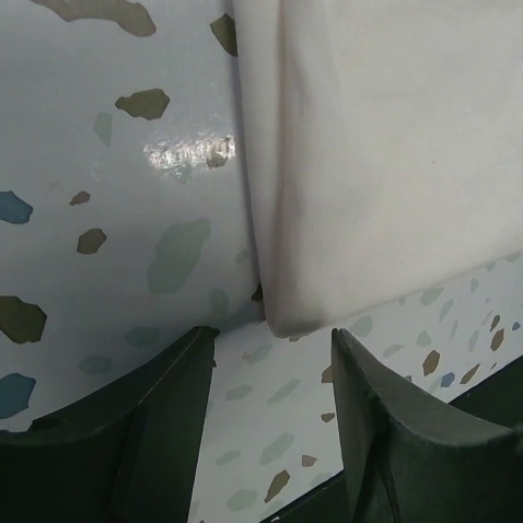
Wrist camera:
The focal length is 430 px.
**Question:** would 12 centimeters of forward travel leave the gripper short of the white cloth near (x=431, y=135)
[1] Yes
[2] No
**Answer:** 2

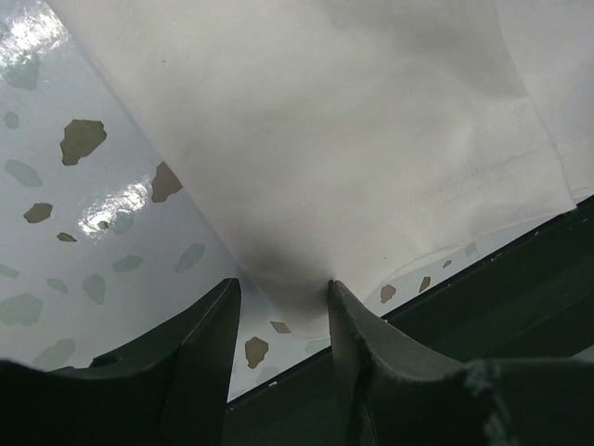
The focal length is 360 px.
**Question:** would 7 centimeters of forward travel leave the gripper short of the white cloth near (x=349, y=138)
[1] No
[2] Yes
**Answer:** 1

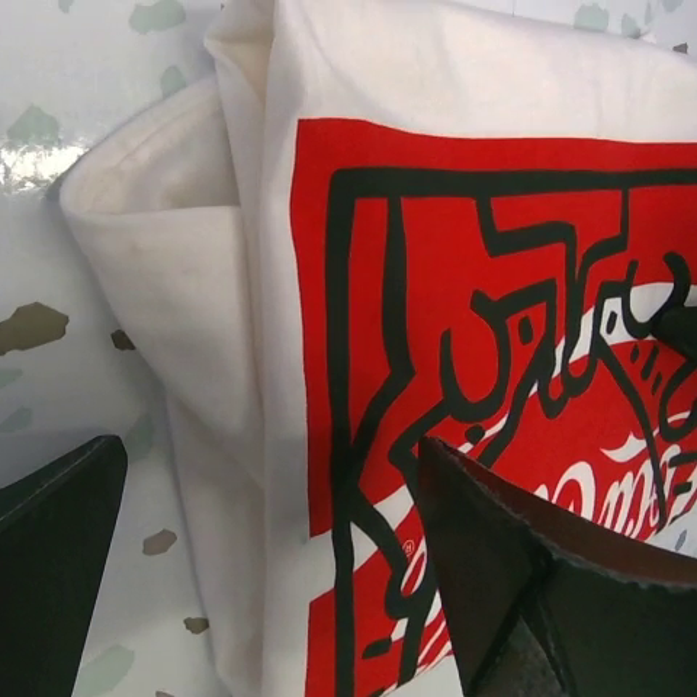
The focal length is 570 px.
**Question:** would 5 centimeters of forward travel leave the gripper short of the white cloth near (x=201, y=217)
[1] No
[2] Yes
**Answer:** 1

